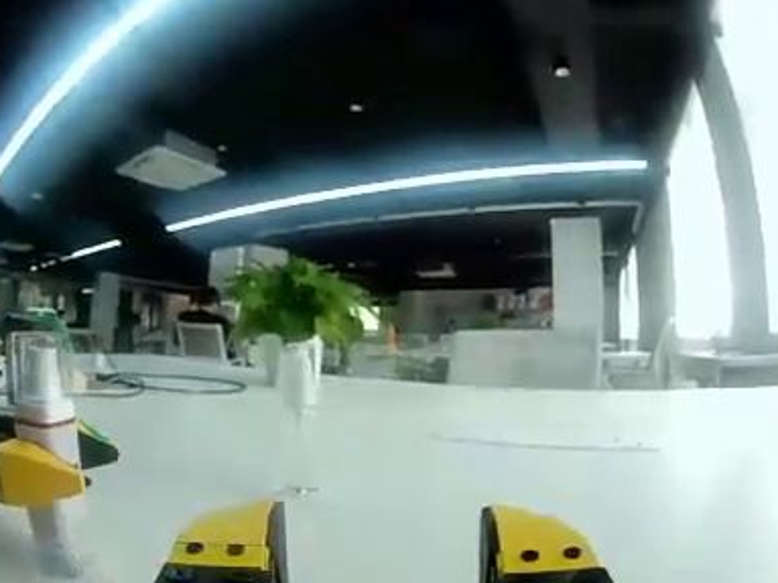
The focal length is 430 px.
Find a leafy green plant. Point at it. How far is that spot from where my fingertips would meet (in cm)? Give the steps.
Where the fingertips would meet: at (432, 480), depth ≈ 12.8 cm
Leafy green plant: at (293, 299), depth ≈ 93.3 cm
Ahead = object depth - fingertip depth = 93.3 - 12.8 = 80.5 cm
Right of the fingertips ≈ -23.9 cm
Down from the fingertips ≈ -6.5 cm
Straight-line distance = √(ahead² + right² + down²) = √(80.5² + (-23.9)² + (-6.5)²) = 84.2 cm
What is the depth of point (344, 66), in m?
2.67
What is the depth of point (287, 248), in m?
5.45
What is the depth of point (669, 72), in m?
2.39
